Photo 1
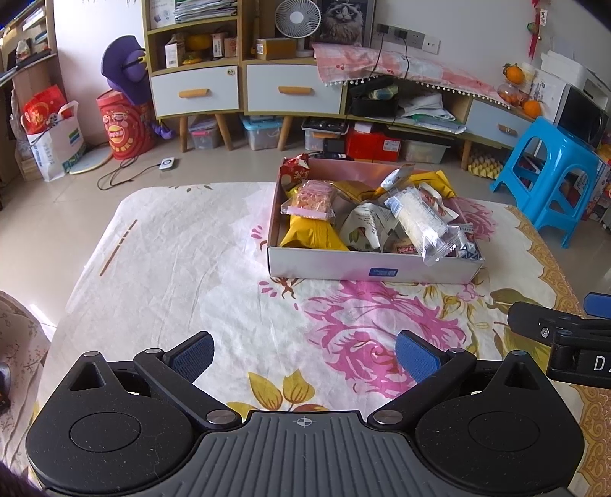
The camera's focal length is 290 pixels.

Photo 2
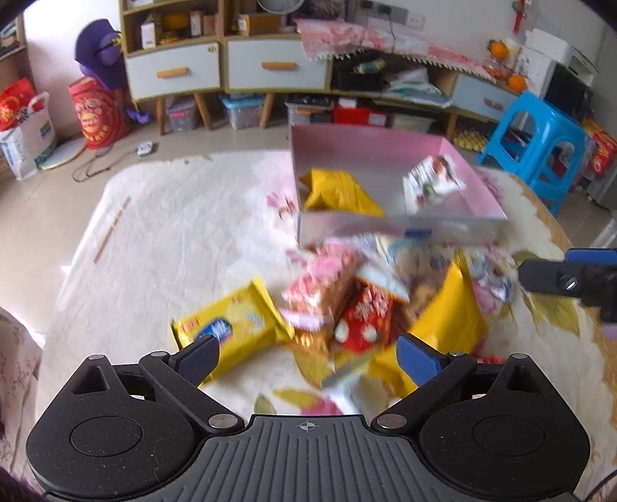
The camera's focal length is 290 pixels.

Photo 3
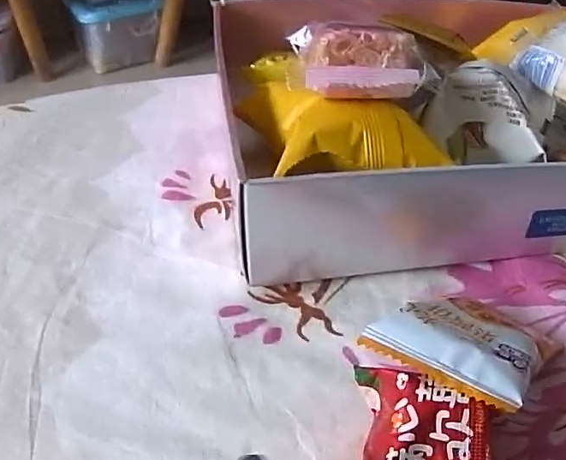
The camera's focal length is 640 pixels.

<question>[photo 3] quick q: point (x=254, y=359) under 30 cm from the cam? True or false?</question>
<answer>true</answer>
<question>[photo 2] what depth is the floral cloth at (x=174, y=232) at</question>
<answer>about 29.5 cm</answer>
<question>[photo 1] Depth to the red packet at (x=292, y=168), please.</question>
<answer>about 39.0 cm</answer>
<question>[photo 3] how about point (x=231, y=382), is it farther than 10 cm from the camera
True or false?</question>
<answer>true</answer>
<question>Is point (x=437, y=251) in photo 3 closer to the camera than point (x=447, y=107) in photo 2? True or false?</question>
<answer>true</answer>
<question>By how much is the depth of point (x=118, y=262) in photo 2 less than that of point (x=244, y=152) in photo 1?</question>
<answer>89.8 cm</answer>
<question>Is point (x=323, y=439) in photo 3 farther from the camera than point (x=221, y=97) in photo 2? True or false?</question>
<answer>false</answer>
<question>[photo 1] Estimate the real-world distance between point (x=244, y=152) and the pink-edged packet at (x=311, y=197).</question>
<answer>about 100.4 cm</answer>
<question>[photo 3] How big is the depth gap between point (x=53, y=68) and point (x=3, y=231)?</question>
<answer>about 87.1 cm</answer>
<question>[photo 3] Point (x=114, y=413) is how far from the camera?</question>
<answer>about 19.9 cm</answer>
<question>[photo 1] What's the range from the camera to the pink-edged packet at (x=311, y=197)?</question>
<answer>about 29.1 cm</answer>
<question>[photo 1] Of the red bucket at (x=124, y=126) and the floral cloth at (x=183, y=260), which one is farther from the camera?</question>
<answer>the red bucket</answer>
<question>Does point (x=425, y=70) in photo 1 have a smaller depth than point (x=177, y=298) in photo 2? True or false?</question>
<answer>false</answer>
